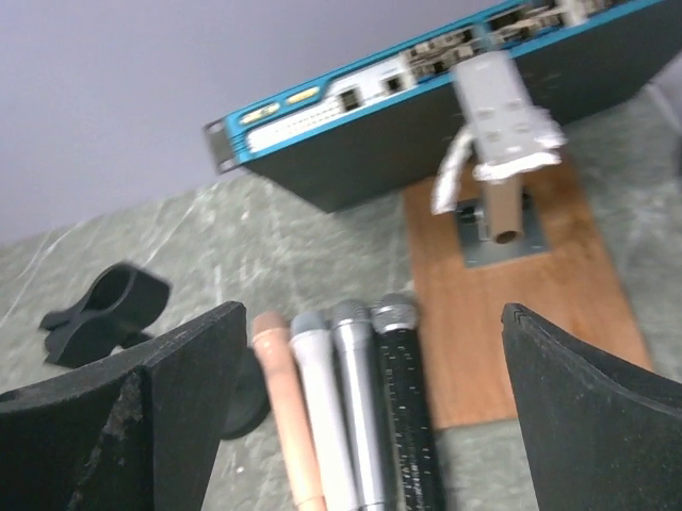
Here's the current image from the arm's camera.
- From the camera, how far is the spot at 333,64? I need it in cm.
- 61 cm.
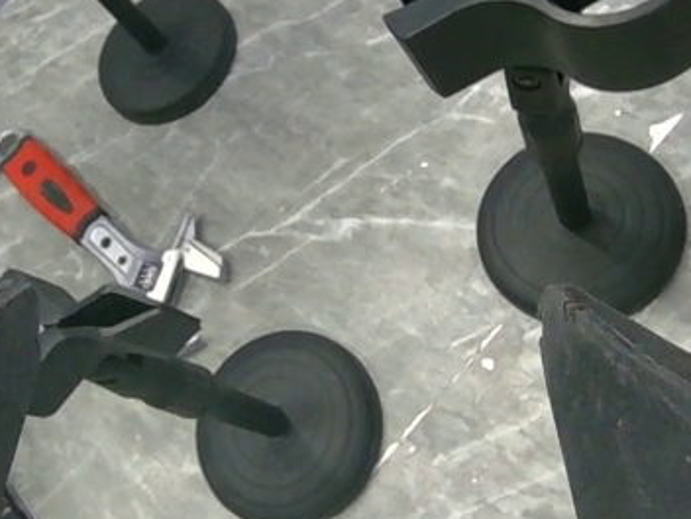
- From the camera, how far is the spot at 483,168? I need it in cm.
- 51 cm.
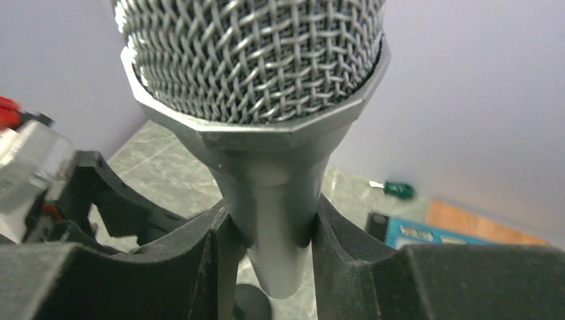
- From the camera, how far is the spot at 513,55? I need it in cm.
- 35 cm.
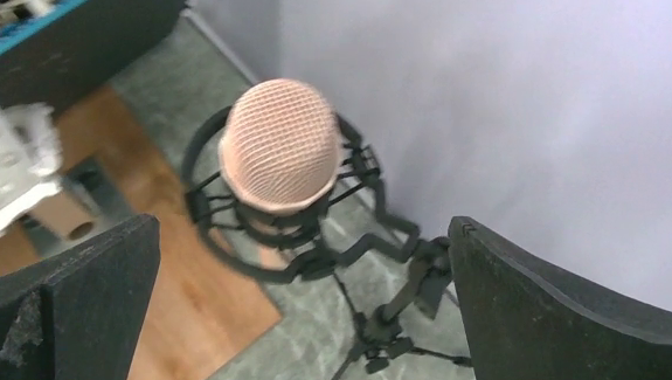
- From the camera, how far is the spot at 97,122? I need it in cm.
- 57 cm.
